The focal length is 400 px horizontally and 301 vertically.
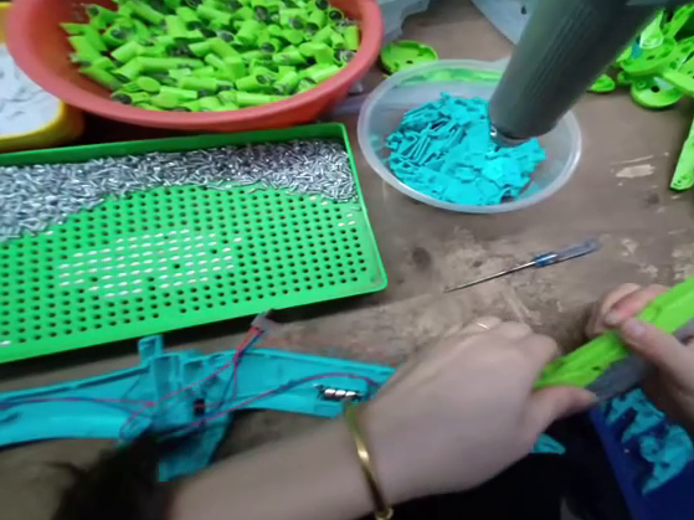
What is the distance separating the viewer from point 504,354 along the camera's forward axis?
0.190 m

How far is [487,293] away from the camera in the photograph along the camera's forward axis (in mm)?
271

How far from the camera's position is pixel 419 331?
0.274 m

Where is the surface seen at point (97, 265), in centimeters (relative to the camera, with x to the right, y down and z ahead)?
(-14.0, 0.0, 29.8)

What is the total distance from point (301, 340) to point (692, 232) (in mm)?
311

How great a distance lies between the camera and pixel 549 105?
0.133 meters

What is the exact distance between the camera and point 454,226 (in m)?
0.282

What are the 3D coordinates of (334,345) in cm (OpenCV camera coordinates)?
(-0.4, 7.0, 28.0)

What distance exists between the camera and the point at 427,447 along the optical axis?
0.530ft

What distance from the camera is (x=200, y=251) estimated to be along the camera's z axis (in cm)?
29.0

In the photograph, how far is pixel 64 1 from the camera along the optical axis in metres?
0.270

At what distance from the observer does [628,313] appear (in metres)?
0.196

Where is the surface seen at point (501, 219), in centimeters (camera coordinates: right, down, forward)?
(11.2, -3.8, 27.8)

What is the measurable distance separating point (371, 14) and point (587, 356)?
304 mm

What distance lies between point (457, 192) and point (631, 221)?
0.483 ft
